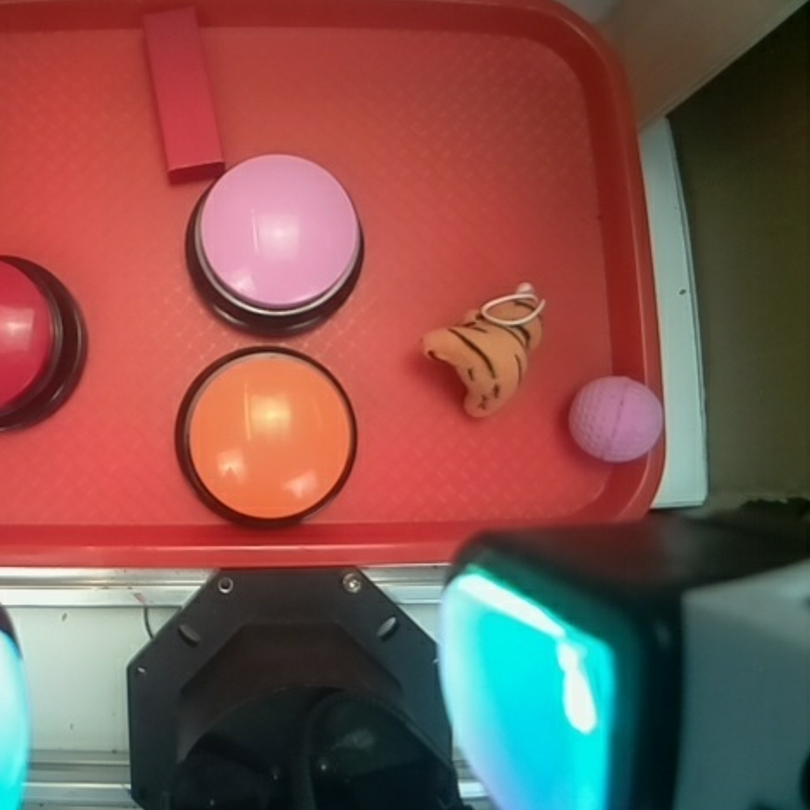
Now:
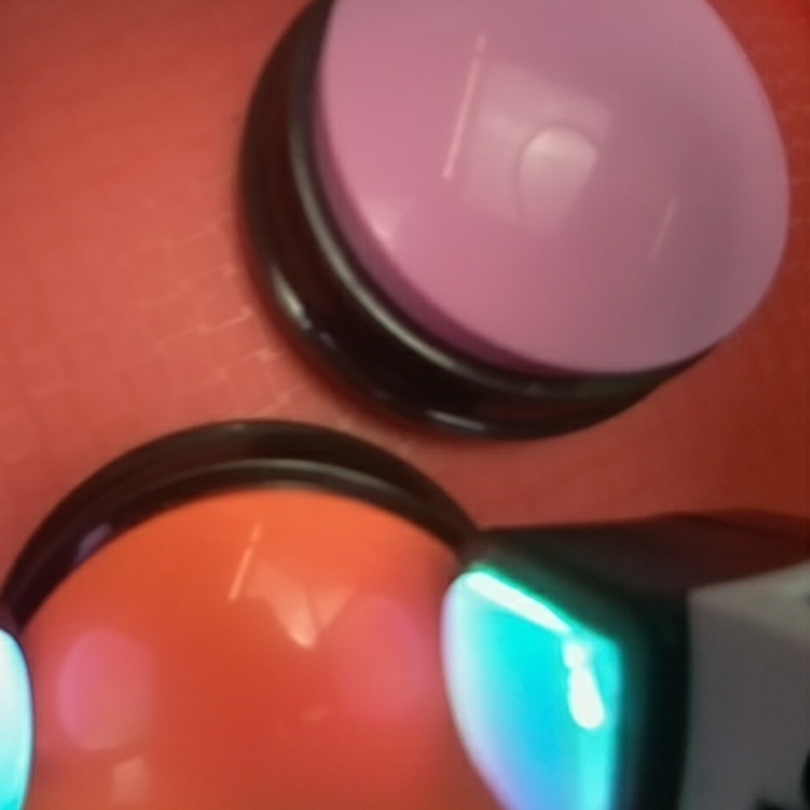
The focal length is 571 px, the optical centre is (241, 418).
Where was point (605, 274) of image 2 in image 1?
[313, 264]
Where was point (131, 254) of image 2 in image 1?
[165, 313]
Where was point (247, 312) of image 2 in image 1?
[212, 322]
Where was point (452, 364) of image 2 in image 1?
[281, 313]
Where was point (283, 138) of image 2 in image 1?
[205, 259]
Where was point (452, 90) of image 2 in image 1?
[248, 230]
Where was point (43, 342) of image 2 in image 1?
[146, 356]
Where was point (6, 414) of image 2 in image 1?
[143, 387]
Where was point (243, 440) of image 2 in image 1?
[230, 357]
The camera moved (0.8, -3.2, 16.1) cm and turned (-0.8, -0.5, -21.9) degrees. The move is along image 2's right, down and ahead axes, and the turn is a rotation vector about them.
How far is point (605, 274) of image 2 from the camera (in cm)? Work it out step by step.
Match in image 1: (313, 264)
Lens distortion: too large to triangulate
Depth ≈ 6.8 cm
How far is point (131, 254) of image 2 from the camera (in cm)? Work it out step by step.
Match in image 1: (165, 313)
Lens distortion: small
Without the rotation = (165, 313) rotated by (0.8, 0.5, 21.9) degrees = (216, 285)
Shift in x = 216 − 131 = 85 px
Pixels from centre = 216 − 241 = -25 px
Depth = (focal length × move right − pixels from centre × move ahead) / shift = (571 × 0.8 − (-25) × 16.1) / 85 = (456.8 − (-402.5)) / 85 = 859.3 / 85 = 10.1 cm
